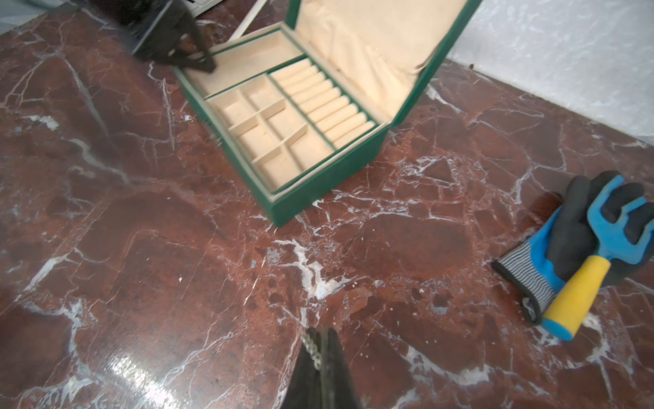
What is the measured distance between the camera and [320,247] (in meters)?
0.27

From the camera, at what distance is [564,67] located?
1.287 ft

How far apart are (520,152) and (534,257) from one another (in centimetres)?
16.1

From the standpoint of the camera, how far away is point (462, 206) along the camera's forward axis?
0.31 m

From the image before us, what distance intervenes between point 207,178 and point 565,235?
0.45 metres

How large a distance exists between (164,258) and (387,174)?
291mm

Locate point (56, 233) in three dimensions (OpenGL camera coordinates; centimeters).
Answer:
(-30.0, -2.9, -26.1)

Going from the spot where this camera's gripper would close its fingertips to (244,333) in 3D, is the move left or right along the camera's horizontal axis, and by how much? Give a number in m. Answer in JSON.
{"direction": "left", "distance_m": 0.077}

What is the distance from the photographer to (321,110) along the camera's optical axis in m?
0.28

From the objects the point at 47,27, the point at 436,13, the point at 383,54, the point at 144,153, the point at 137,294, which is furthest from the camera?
the point at 47,27

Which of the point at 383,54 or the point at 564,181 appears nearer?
the point at 383,54

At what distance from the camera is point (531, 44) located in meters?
0.39

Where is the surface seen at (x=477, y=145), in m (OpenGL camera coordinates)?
(0.241, 0.086, -0.351)

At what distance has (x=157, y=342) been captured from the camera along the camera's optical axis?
8.85 inches

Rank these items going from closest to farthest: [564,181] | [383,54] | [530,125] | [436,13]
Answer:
[436,13]
[383,54]
[564,181]
[530,125]

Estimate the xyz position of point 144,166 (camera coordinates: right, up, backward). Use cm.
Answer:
(-23.0, 4.9, -30.2)

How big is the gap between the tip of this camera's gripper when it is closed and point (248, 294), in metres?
0.17

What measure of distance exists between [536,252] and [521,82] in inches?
13.03

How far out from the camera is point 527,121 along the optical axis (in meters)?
0.38

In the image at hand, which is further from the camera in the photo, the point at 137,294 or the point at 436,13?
the point at 137,294

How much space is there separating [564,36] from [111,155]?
699mm

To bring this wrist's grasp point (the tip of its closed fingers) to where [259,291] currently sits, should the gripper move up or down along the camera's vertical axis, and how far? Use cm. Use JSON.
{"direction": "down", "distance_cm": 3.5}

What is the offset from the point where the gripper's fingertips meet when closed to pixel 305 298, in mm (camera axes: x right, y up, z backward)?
(-16, -43, -154)

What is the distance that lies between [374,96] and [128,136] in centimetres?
33.9

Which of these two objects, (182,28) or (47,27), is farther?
(47,27)

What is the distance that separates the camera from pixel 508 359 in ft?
0.78

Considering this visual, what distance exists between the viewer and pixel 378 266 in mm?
268
